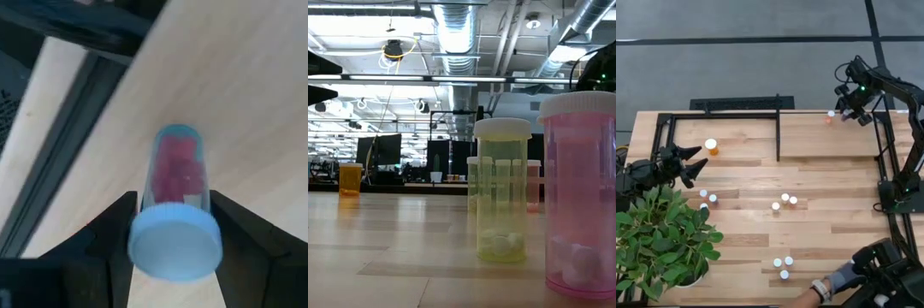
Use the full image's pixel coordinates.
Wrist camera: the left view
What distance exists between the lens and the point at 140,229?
0.073m

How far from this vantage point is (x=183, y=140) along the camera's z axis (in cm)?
11.4

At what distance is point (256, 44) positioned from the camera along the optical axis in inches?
4.04

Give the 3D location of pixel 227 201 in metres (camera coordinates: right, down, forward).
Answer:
(0.024, 0.016, 0.093)

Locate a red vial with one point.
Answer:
[175, 198]

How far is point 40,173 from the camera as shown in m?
0.176

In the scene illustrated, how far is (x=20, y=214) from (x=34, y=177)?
0.140ft

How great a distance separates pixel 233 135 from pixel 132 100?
0.154 feet

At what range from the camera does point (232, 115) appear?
0.118m

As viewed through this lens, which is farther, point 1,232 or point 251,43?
point 1,232

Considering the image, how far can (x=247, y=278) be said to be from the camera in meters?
0.068

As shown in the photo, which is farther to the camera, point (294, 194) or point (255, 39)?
point (294, 194)

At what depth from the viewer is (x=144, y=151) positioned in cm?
13.1

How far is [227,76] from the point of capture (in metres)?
0.109

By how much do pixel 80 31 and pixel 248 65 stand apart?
70 mm

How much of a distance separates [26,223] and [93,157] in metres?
0.104

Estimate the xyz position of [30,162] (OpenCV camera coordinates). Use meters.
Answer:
(-0.086, 0.006, 0.187)

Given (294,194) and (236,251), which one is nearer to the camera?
(236,251)
